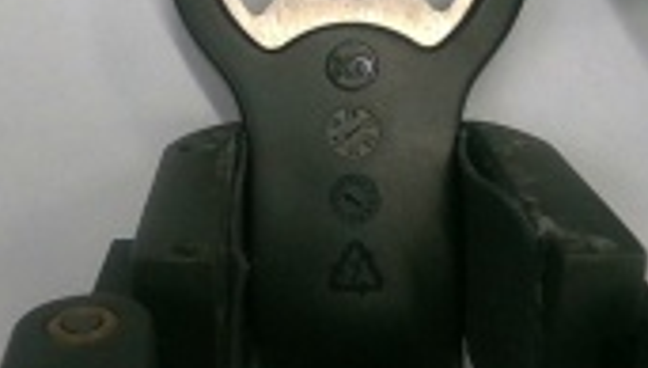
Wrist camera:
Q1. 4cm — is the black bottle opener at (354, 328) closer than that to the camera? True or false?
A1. False

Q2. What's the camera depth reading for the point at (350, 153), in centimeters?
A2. 8.9cm

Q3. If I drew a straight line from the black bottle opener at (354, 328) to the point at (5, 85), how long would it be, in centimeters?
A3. 5.8cm

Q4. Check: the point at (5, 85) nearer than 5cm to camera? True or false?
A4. False

